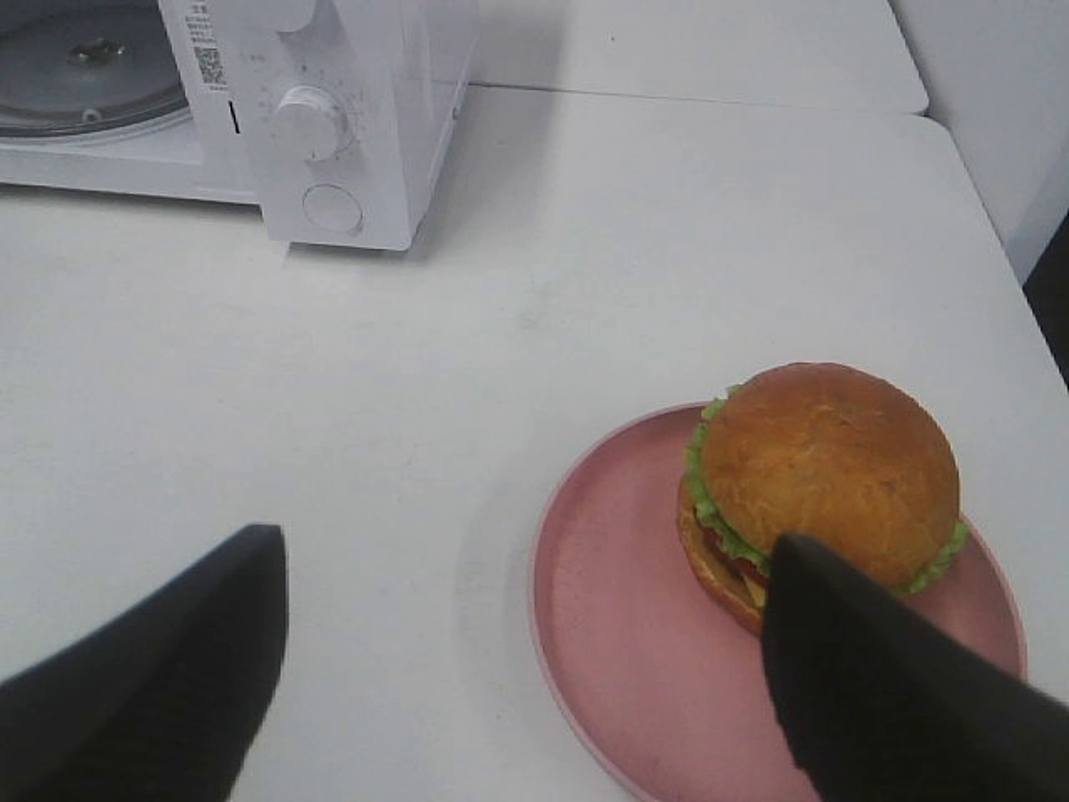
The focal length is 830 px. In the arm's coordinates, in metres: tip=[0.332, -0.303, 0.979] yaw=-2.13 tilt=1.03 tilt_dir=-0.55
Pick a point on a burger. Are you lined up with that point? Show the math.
Burger: pixel (822, 493)
Spot straight below the gripper: below the image
Offset right in the image ≈ 0.110 m
Offset up in the image ≈ 0.107 m
Image right, in the arm's axes = (cos(yaw), sin(yaw)) = (cos(-2.13), sin(-2.13)) = (-0.531, -0.848)
Image up, in the arm's axes = (-sin(yaw), cos(yaw)) = (0.848, -0.531)
Move = offset right × image right + offset up × image up = 0.110 × (-0.531, -0.848) + 0.107 × (0.848, -0.531) = (0.032, -0.150) m
Target = tip + move = (0.332, -0.303) + (0.032, -0.150) = (0.364, -0.453) m
Length of the move = √(0.032² + (-0.150)²) = 0.153 m
Lined up (within 0.02 m)? 0.153 ≥ 0.02, so no
